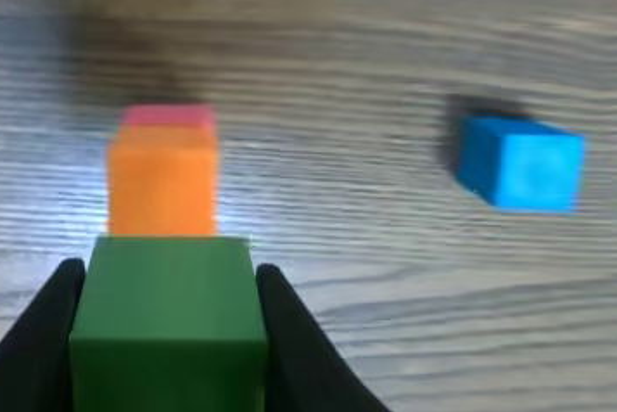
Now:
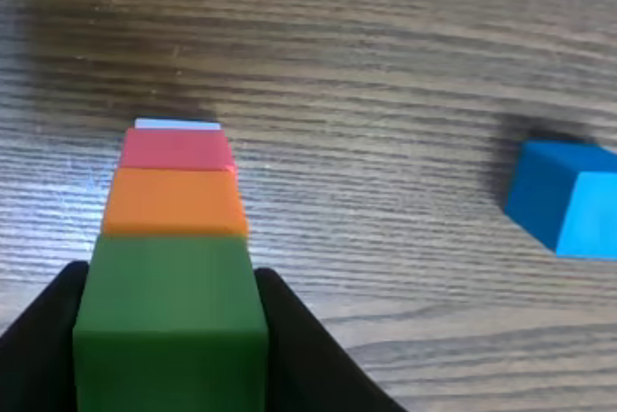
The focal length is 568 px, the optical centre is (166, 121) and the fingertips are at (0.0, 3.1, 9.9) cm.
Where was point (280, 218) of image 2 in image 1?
[266, 191]
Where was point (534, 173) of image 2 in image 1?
[477, 144]
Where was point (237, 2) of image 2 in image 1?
[219, 7]
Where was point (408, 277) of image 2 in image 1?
[379, 242]
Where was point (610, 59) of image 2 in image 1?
[533, 45]
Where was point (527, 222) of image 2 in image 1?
[479, 190]
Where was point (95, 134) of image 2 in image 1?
[105, 120]
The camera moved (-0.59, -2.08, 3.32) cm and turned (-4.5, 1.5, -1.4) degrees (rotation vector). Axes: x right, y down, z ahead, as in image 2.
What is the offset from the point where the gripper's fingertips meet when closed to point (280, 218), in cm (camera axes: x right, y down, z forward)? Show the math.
In image 1: (266, 191)
Lens distortion: small
Without the rotation = (266, 191) rotated by (4.5, -1.5, 1.4) degrees = (249, 148)
Disparity in y = 148 - 218 = -70 px
Pixels from centre = 148 - 121 = 27 px
Depth = (focal length * move down - pixels from centre * move ahead) / disparity = (568 * (-2.08) - 27 * 3.32) / (-70) = (-1181.44 - 89.64) / (-70) = -1271.08 / (-70) = 18.2 cm
Right of the camera = (x - centre x) * depth / focal length = (280 - 166) * 18.2 / 568 = 3.7 cm
Down from the camera = (y - centre y) * depth / focal length = (218 - 121) * 18.2 / 568 = 3.1 cm
Offset = (right, down, depth) - fingertips = (3.7, 3.1, 18.2) - (0.0, 3.1, 9.9) = (3.7, 0.0, 8.3) cm
Would closing now pinch that exact spot? no
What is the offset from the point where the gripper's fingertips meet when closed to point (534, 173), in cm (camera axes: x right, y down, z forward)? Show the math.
In image 1: (477, 144)
Lens distortion: small
Without the rotation = (477, 144) rotated by (4.5, -1.5, 1.4) degrees = (458, 107)
Disparity in x = 458 - 534 = -76 px
Pixels from centre = 458 - 166 = 292 px
Depth = (focal length * move right - pixels from centre * move ahead) / disparity = (568 * (-0.59) - 292 * 3.32) / (-76) = (-335.12 - 969.44) / (-76) = -1304.56 / (-76) = 17.2 cm
Right of the camera = (x - centre x) * depth / focal length = (534 - 166) * 17.2 / 568 = 11.1 cm
Down from the camera = (y - centre y) * depth / focal length = (173 - 121) * 17.2 / 568 = 1.6 cm
Offset = (right, down, depth) - fingertips = (11.1, 1.6, 17.2) - (0.0, 3.1, 9.9) = (11.1, -1.5, 7.3) cm
Would closing now pinch that exact spot? no
